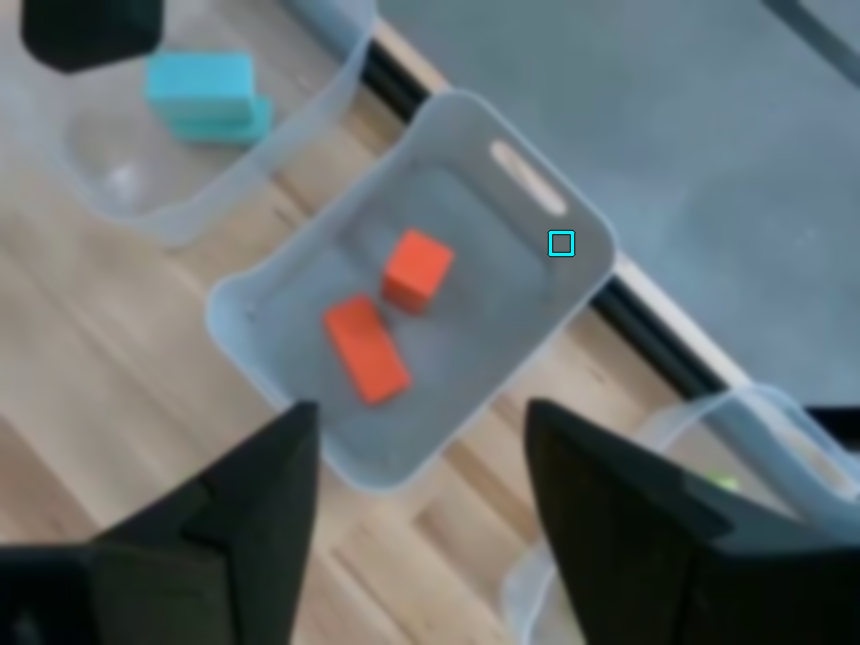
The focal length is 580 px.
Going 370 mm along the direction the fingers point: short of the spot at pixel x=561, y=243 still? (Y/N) N
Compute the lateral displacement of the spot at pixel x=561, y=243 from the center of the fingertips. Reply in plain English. The lateral offset of the spot at pixel x=561, y=243 from the gripper fingertips is 105 mm to the right.
